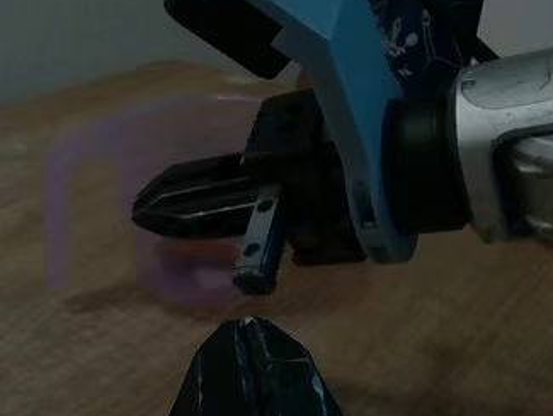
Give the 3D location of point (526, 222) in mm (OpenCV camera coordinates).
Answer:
(83, 6, 241)

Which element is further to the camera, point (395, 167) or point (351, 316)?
point (351, 316)

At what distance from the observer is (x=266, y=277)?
0.240 metres

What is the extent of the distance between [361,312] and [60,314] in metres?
0.175

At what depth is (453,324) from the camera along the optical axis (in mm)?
402

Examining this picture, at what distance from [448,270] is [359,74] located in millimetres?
262

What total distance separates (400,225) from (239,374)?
0.577ft

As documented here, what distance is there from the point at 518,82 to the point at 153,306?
0.241 m

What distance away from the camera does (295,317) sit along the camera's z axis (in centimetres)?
39.5

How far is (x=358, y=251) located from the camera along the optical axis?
0.272 m

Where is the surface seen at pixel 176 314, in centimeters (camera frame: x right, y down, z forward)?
(-5.8, 6.1, 38.7)

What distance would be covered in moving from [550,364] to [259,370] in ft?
1.092

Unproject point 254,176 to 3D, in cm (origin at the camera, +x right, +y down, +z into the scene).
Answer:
(-0.9, -1.2, 27.5)

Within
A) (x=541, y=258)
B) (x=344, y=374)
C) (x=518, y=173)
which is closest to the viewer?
(x=518, y=173)

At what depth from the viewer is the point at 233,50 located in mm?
226

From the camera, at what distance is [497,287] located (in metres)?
0.443

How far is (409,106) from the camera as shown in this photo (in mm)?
248

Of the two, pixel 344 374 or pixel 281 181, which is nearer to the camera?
pixel 281 181

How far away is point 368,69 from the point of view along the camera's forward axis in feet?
0.759

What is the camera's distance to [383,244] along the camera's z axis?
0.247m

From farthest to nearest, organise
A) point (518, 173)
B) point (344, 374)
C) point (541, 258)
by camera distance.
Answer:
point (541, 258)
point (344, 374)
point (518, 173)

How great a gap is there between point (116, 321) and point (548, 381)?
0.760 feet

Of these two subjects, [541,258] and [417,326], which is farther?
[541,258]
